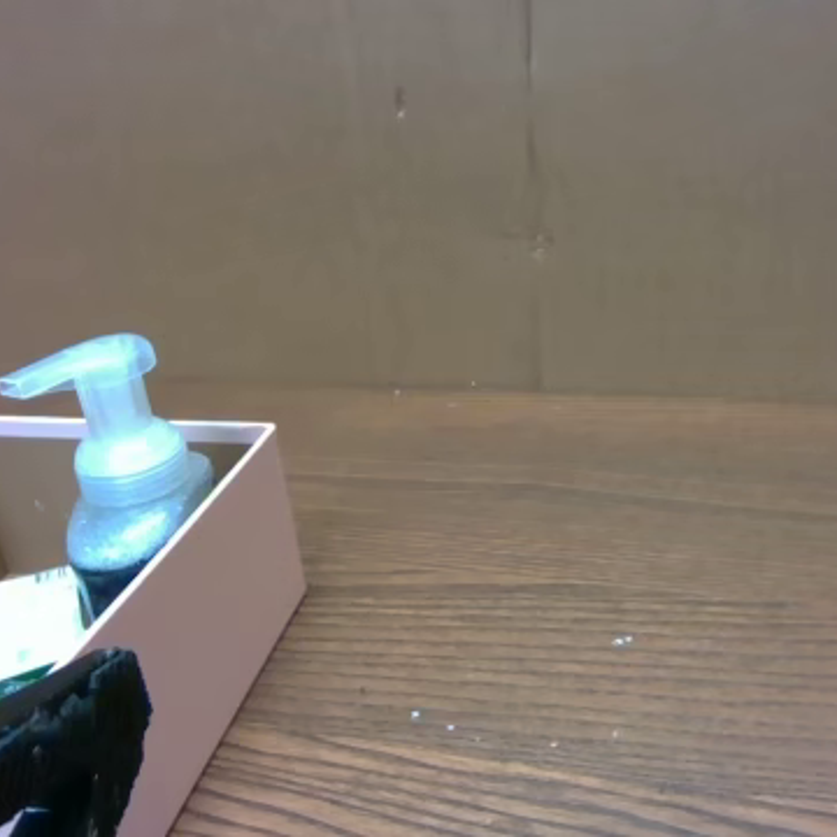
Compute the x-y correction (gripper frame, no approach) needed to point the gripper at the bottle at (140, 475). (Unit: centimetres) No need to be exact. 14 cm left; 7 cm down
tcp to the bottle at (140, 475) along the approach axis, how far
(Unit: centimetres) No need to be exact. approximately 19 cm
